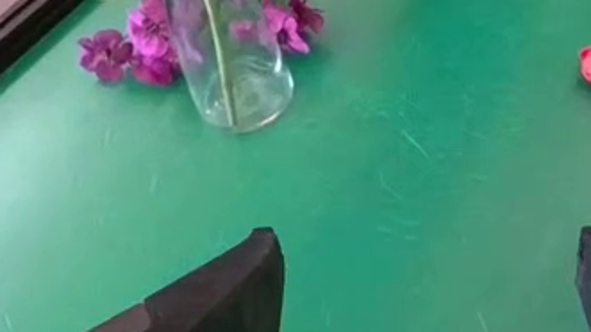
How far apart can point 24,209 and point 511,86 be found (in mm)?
289

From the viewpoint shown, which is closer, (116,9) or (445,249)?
(445,249)

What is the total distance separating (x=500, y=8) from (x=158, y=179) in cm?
23.9

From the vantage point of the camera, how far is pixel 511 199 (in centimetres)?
29.0

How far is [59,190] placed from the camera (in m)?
0.354

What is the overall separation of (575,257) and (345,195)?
122 millimetres

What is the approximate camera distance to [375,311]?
275mm

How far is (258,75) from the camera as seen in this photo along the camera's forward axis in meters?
0.328

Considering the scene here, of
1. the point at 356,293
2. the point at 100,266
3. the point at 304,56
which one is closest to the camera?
the point at 356,293

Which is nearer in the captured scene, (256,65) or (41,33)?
(256,65)

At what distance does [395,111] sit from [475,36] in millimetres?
77

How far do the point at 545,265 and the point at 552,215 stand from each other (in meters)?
0.028

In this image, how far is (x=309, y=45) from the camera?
1.233 feet

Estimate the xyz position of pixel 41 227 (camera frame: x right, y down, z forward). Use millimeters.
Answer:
(-137, 34, 342)

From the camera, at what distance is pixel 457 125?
1.053ft

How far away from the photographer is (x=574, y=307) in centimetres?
25.5

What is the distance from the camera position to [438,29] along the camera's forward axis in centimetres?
36.2

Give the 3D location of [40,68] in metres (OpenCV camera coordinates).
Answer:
(-0.168, -0.065, 0.413)

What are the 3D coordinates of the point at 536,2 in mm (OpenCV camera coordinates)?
(158, -107, 358)

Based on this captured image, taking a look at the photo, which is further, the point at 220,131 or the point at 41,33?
the point at 41,33

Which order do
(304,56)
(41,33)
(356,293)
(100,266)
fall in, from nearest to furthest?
(356,293)
(100,266)
(304,56)
(41,33)

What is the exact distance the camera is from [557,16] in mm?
348

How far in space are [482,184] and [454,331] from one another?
8.0cm
